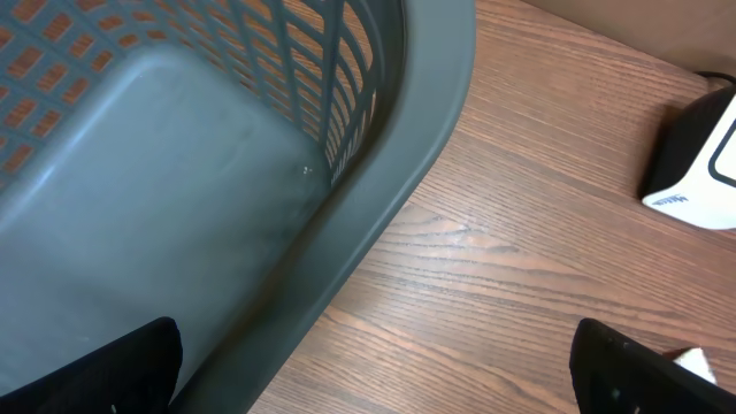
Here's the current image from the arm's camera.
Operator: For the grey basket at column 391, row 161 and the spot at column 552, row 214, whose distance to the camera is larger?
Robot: I think the spot at column 552, row 214.
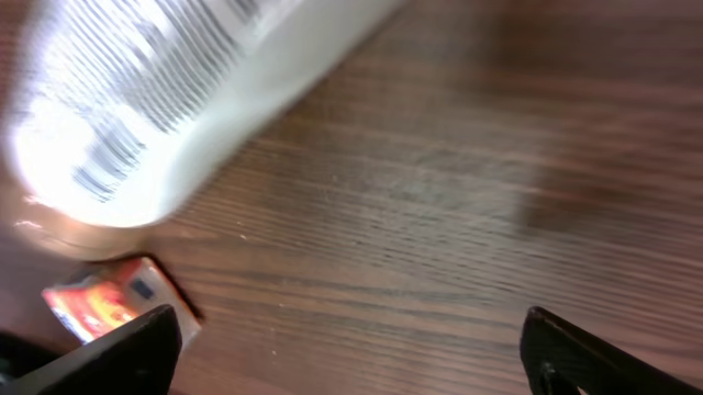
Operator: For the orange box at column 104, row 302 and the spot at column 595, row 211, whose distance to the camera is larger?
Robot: I think the orange box at column 104, row 302.
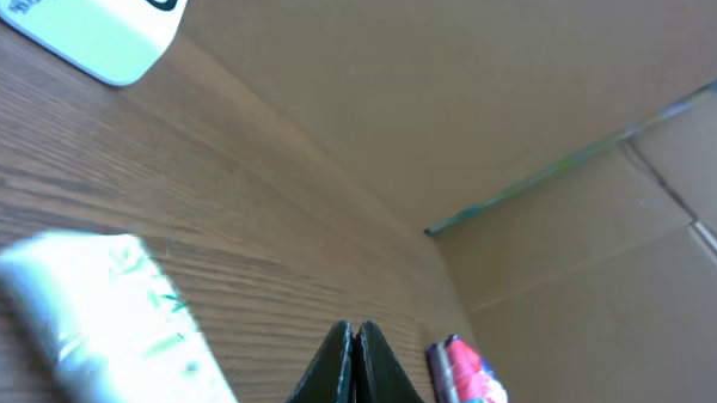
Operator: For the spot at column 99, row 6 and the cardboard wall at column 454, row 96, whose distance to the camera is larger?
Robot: I think the cardboard wall at column 454, row 96.
